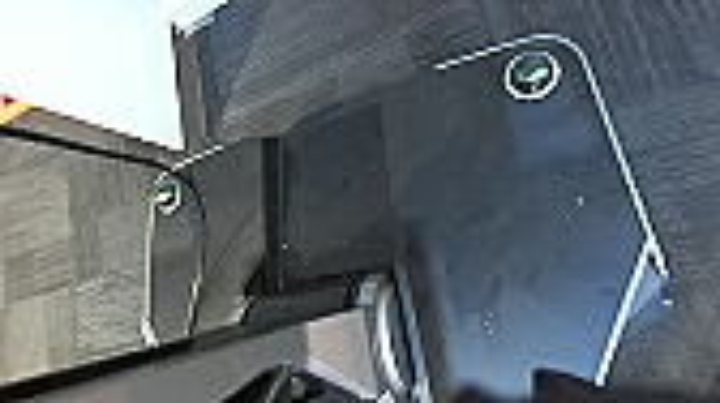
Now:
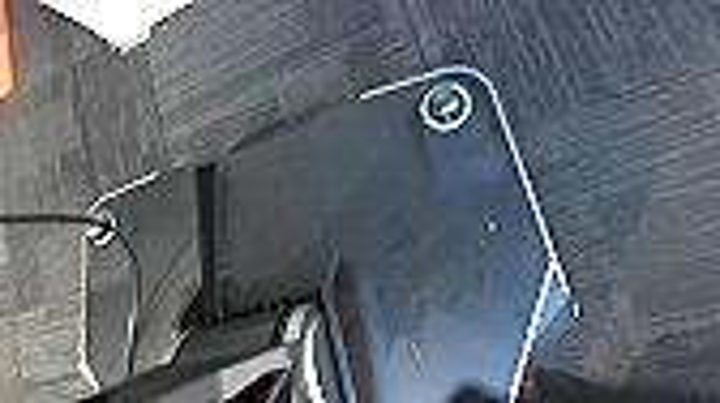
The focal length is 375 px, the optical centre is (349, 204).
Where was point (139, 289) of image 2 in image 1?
[203, 255]
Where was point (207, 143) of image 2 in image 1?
[262, 126]
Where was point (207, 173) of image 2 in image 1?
[272, 146]
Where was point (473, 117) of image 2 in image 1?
[560, 87]
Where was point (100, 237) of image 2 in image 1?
[168, 204]
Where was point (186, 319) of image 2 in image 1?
[250, 285]
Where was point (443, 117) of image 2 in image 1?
[527, 87]
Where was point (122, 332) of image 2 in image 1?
[186, 296]
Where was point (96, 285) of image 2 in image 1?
[161, 251]
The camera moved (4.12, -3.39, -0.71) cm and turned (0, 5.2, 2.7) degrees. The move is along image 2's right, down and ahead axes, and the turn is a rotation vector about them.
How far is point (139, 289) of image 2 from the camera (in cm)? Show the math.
Same point in image 1: (203, 255)
Lens distortion: small
Corrected for the turn = (203, 255) rotated by (0, -5.2, -2.7) degrees = (165, 265)
Disparity in x = 165 - 139 = 26 px
Pixels from centre = 165 - 349 = -184 px
Depth = (focal length * move right - pixels from centre * move ahead) / disparity = (375 * 4.12 - (-184) * (-0.71)) / 26 = (1545 - 130.64) / 26 = 1414.36 / 26 = 54.4 cm
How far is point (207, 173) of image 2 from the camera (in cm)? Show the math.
Same point in image 1: (272, 146)
Lens distortion: small
Corrected for the turn = (272, 146) rotated by (0, -5.2, -2.7) degrees = (233, 149)
Disparity in x = 233 - 207 = 26 px
Pixels from centre = 233 - 349 = -116 px
Depth = (focal length * move right - pixels from centre * move ahead) / disparity = (375 * 4.12 - (-116) * (-0.71)) / 26 = (1545 - 82.36) / 26 = 1462.64 / 26 = 56.3 cm
